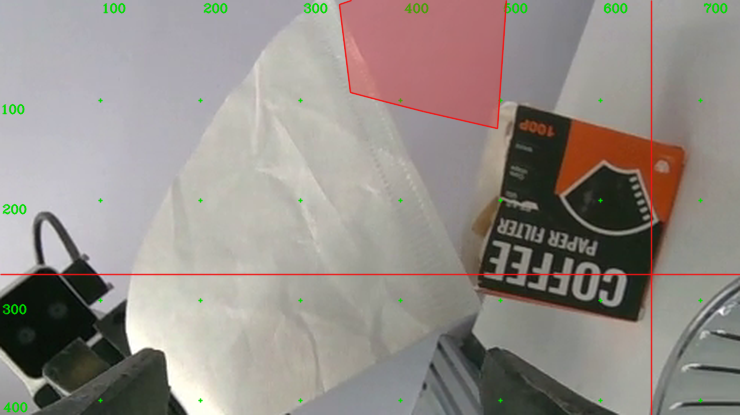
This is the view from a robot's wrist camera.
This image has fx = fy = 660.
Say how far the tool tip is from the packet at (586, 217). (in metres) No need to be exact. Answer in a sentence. The packet at (586, 217) is 0.37 m away.
